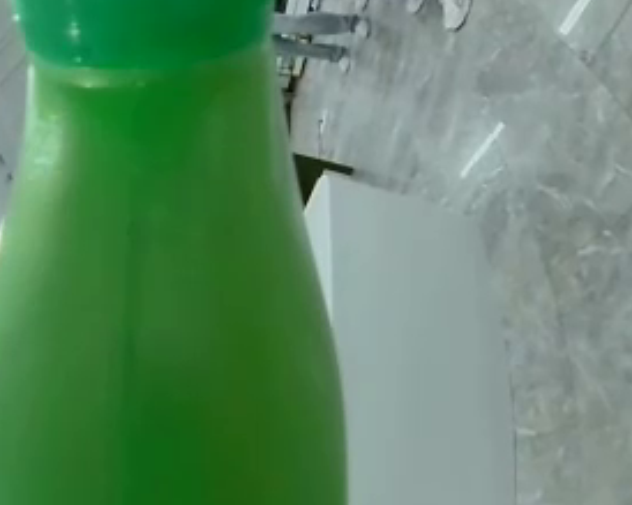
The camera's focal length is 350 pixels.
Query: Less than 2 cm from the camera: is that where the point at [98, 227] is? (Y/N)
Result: N
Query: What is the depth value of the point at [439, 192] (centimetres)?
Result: 165.2
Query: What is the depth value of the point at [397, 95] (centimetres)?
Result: 222.9
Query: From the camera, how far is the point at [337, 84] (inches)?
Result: 139.7
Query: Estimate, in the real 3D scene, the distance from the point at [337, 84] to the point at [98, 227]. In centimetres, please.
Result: 388.1
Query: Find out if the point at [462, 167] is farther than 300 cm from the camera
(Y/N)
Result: N
